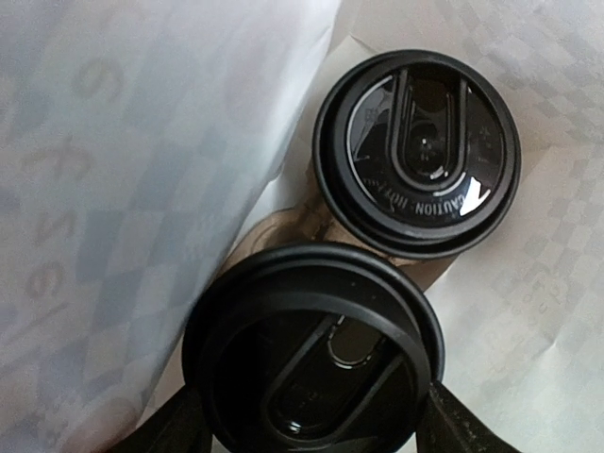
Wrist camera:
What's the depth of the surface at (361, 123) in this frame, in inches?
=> 4.4in
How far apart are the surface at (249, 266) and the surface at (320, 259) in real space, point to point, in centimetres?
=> 2.0cm
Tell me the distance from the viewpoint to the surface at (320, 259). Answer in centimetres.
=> 8.9cm
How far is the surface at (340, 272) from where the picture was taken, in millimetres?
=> 87mm
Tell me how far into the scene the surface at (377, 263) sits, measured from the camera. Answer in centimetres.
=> 9.2cm
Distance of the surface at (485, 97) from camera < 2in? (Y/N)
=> N
